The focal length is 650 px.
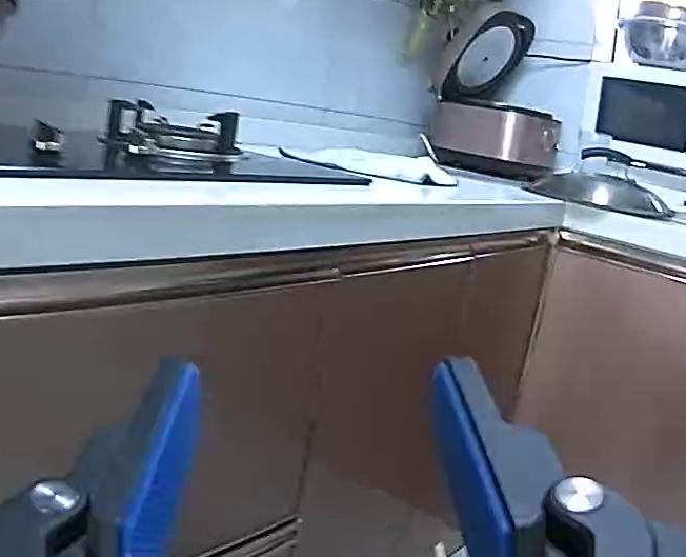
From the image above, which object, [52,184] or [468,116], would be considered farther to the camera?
[468,116]

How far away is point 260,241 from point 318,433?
0.274m

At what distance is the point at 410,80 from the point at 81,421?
1348 millimetres

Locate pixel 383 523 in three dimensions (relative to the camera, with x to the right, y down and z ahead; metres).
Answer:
(0.063, 0.376, 0.937)

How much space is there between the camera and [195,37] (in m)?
1.090

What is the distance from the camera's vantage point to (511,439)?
0.097m

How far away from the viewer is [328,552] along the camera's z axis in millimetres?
835

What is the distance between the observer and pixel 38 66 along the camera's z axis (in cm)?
89.0

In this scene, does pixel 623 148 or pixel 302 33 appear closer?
pixel 302 33

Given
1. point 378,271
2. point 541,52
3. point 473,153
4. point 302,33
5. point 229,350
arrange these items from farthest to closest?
point 541,52, point 473,153, point 302,33, point 378,271, point 229,350

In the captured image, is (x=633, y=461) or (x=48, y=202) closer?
(x=48, y=202)

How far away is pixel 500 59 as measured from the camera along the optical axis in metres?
1.609

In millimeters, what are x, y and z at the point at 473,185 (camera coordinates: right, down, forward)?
(230, -159, 1110)

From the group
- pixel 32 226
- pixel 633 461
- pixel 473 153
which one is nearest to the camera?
pixel 32 226

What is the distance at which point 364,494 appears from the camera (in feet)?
2.819

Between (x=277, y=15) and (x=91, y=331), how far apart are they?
95.5 centimetres

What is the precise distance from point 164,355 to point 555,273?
0.815 metres

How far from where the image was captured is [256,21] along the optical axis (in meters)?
1.184

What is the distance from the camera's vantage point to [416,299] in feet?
2.635

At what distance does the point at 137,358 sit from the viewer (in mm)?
496

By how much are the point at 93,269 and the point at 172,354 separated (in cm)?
11.3

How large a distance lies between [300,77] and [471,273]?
2.129 ft

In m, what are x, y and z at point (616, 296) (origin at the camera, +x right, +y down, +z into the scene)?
(0.477, 0.040, 1.061)
